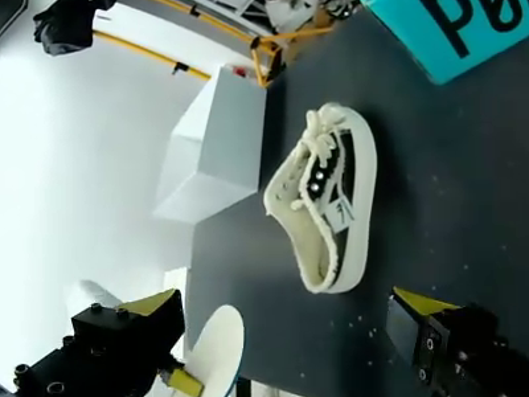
[request] Grasp planning: width of the shoe at (325, 205)?
[reply] Roughly 13.8 cm.
[request] depth from camera for the insole at (183, 396)
[reply] Its depth is about 26.3 cm.
